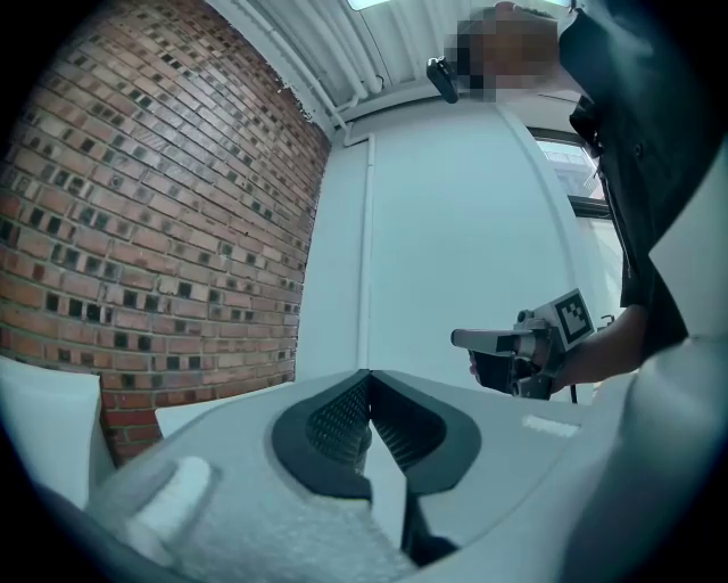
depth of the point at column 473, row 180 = 67.2 cm
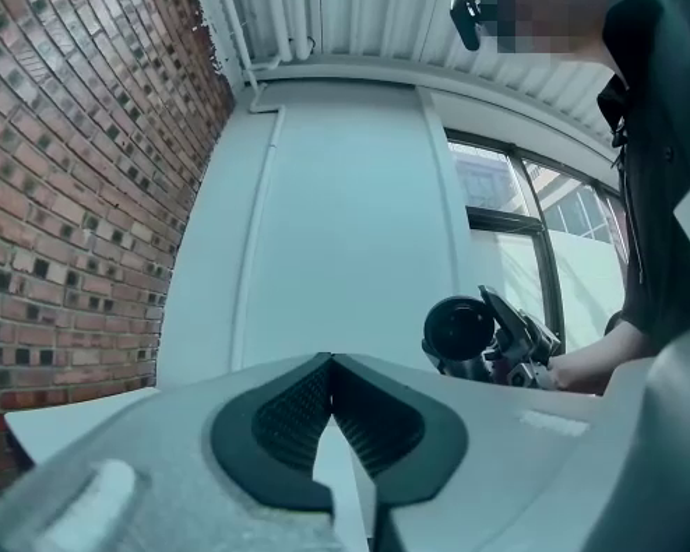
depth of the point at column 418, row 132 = 106.8 cm
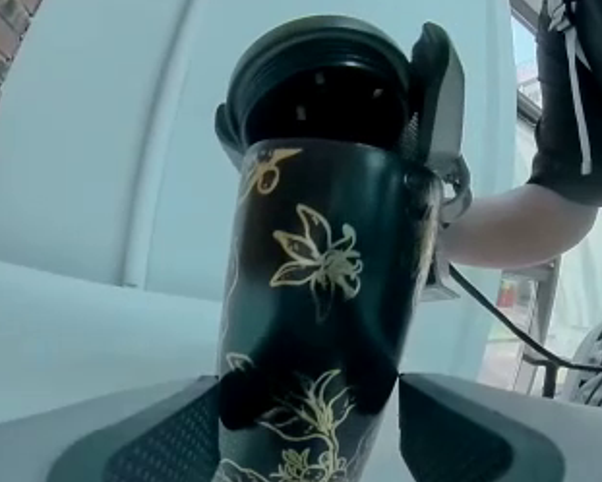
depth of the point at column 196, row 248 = 56.4 cm
